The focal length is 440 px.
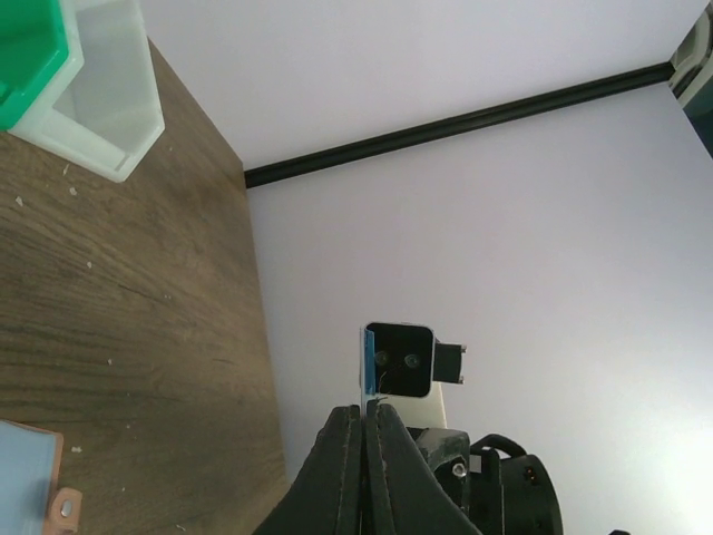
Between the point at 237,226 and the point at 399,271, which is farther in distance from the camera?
the point at 399,271

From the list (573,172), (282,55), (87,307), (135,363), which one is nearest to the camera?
(87,307)

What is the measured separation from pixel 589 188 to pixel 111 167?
2.769 ft

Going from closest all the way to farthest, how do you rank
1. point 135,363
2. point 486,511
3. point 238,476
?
point 486,511, point 135,363, point 238,476

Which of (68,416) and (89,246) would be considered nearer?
(68,416)

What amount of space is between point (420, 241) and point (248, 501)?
0.553 metres

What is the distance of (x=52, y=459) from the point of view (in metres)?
0.282

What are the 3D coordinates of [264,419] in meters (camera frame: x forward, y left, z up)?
(0.695, 0.154, -0.236)

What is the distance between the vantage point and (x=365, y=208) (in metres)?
0.929

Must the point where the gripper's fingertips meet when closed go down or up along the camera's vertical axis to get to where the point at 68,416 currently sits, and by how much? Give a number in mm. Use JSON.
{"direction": "down", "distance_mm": 70}

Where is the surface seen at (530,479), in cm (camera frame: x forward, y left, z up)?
(28.6, -11.2, -13.8)

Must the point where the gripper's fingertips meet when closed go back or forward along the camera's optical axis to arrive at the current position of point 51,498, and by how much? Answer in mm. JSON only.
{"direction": "forward", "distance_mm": 182}

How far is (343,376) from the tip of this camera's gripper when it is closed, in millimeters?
749

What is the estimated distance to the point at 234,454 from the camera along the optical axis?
0.561 meters

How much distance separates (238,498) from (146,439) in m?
0.203

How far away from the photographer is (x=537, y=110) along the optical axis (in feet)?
3.068

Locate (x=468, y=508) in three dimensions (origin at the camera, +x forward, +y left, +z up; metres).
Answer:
(0.221, -0.055, -0.121)

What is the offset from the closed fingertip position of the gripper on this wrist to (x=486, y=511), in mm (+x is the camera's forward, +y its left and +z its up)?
(132, -65, -91)

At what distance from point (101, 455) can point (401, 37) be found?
702 mm

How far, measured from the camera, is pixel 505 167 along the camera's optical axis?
91.4cm

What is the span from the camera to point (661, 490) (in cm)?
69.6

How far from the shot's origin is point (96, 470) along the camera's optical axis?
327 mm

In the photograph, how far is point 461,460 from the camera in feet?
0.697

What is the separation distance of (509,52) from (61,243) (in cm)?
78.2

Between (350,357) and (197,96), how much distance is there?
0.539m

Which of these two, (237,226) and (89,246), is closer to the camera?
(89,246)

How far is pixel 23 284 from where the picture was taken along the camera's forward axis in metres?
0.303
